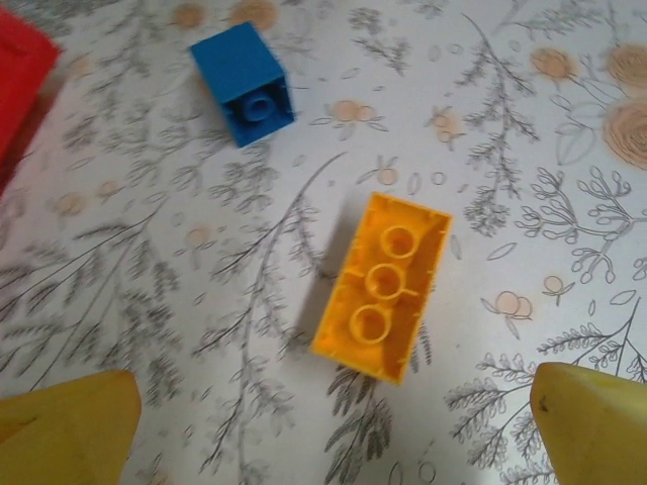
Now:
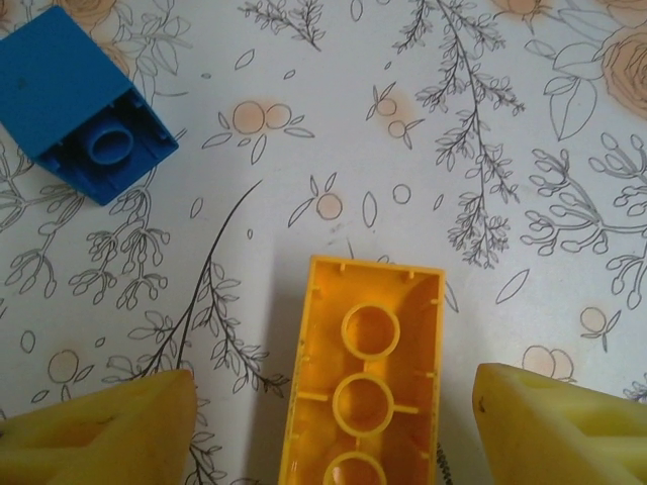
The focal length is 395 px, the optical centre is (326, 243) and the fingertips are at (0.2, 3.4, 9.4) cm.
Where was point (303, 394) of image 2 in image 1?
[349, 270]
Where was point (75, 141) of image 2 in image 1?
[240, 101]
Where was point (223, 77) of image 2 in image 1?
[333, 82]
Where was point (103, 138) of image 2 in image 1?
[256, 103]
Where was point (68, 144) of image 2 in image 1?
[237, 102]
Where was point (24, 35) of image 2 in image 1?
[230, 34]
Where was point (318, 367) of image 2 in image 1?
[362, 258]
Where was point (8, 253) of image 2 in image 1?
[175, 165]
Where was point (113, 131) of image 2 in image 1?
[263, 100]
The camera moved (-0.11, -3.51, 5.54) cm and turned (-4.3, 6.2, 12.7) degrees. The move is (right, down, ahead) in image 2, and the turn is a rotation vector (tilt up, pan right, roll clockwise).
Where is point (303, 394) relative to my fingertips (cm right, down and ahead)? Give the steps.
In image 1: (349, 270)
Lens distortion: small
With the camera's turn undone = (349, 270) rotated by (4.3, -6.2, -12.7) degrees = (309, 240)
Shift in y = 240 - 394 = -154 px
Pixels from centre = 240 - 243 = -3 px
Depth = (focal length × move down - pixels from centre × move ahead) / shift = (395 × (-3.51) - (-3) × 5.54) / (-154) = (-1386.45 - (-16.62)) / (-154) = -1369.83 / (-154) = 8.9 cm
Right of the camera = (x - centre x) × depth / focal length = (303 - 326) × 8.9 / 395 = -0.5 cm
Down from the camera = (y - centre y) × depth / focal length = (394 - 243) × 8.9 / 395 = 3.4 cm
Offset = (right, down, depth) - fingertips = (-0.5, 3.4, 8.9) - (0.2, 3.4, 9.4) = (-0.7, 0.0, -0.5) cm
Is that point where the fingertips would close? yes
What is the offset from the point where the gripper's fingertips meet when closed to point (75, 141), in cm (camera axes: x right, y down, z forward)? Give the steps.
In image 1: (240, 101)
Lens distortion: small
With the camera's turn undone = (240, 101) rotated by (4.3, -6.2, -12.7) degrees = (156, 90)
Shift in x = 156 - 75 = 81 px
Pixels from centre = 156 - 326 = -170 px
Depth = (focal length × move right - pixels from centre × move ahead) / shift = (395 × (-0.11) - (-170) × 5.54) / 81 = (-43.45 - (-941.8)) / 81 = 898.35 / 81 = 11.1 cm
Right of the camera ≈ -7.2 cm
Down from the camera ≈ -2.9 cm
Offset = (right, down, depth) - fingertips = (-7.2, -2.9, 11.1) - (0.2, 3.4, 9.4) = (-7.4, -6.3, 1.7) cm
Is that point where the fingertips would close? no
